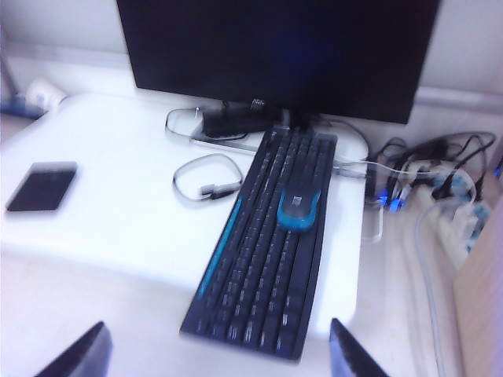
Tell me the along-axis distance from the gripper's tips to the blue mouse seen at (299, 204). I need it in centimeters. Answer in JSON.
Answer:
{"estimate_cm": 36.2}
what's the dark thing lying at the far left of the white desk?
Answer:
a flat black square object
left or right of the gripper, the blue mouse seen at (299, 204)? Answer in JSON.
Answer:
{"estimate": "right"}
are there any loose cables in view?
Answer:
yes, there are several cables around the desk.
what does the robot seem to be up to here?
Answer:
tidying up a desk, maybe
